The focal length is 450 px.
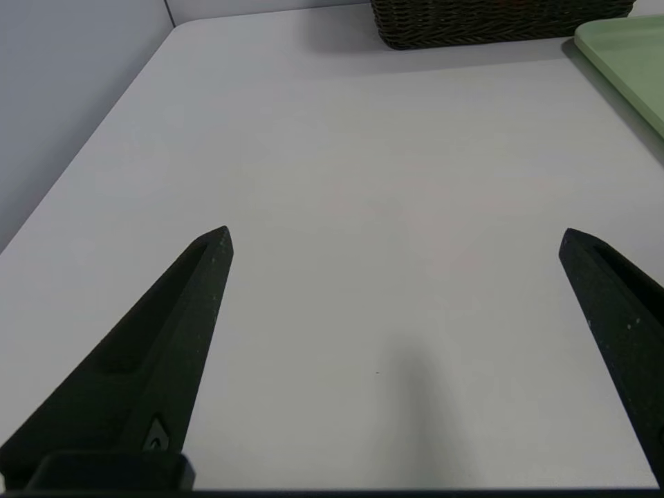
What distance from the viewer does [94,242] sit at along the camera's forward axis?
0.29 m

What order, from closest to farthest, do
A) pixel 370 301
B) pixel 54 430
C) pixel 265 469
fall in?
pixel 54 430 → pixel 265 469 → pixel 370 301

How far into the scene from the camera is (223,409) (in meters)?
0.20

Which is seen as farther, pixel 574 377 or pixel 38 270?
pixel 38 270

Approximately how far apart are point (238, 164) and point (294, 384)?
187 mm

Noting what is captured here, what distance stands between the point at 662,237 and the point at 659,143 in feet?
0.31

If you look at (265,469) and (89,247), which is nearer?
(265,469)

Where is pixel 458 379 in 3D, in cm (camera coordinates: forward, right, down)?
(18.9, 5.5, 5.6)

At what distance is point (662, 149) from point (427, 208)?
6.45 inches

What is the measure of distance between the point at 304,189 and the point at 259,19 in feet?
1.19

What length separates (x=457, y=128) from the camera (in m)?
0.33

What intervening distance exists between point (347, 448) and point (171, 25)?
1.913 ft

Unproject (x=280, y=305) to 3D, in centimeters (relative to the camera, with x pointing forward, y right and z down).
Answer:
(23.2, -2.6, 2.9)

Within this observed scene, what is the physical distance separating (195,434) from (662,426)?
16.8cm

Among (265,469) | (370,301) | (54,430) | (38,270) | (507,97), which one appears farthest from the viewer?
(507,97)

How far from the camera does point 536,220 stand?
0.815 ft

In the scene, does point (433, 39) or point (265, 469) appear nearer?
point (265, 469)

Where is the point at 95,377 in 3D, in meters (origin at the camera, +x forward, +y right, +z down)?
(0.072, -0.037, 0.020)

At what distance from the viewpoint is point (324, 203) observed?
28.6cm

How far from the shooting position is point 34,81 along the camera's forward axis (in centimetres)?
36.1

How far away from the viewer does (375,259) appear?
9.66 inches

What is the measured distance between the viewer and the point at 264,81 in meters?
0.43

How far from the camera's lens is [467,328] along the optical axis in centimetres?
20.6
